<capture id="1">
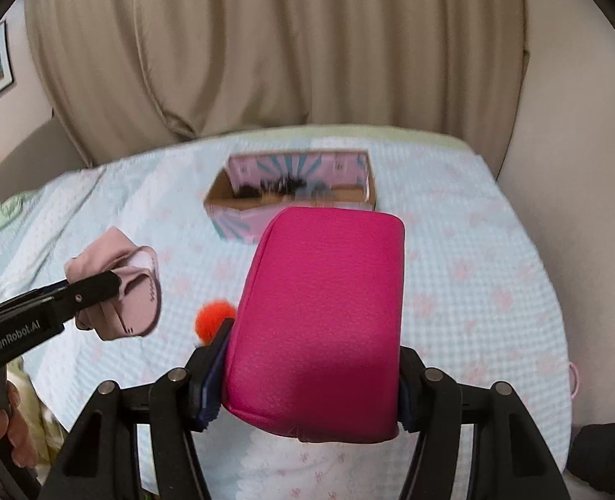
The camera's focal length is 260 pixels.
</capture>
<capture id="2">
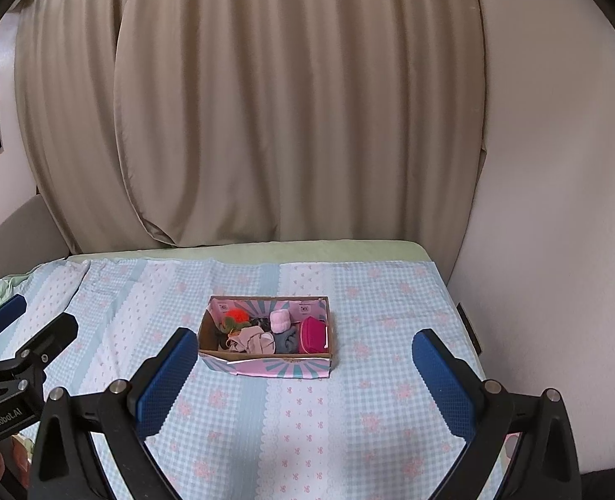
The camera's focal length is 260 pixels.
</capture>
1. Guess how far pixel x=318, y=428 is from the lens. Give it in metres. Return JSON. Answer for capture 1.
{"estimate_m": 0.068}
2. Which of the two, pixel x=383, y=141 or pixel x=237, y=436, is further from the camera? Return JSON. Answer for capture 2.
{"estimate": "pixel x=383, y=141"}
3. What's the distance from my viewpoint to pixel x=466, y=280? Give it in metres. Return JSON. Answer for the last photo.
{"estimate_m": 0.812}
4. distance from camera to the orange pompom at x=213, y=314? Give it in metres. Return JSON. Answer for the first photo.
{"estimate_m": 0.331}
